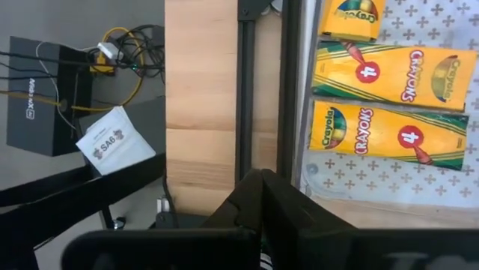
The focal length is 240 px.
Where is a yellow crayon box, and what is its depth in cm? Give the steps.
Pixel: (413, 137)
Edges: (386, 157), (391, 110)
Size in pixels = sqrt((391 - 386)^2 + (157 - 110)^2) = 47 px
Physical size: about 3.4 cm
Distance = focal length * physical size / size in pixels = 240 * 3.4 / 47 = 17.4 cm
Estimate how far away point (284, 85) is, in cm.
30.1
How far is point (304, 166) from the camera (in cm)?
20.2
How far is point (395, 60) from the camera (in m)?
0.169
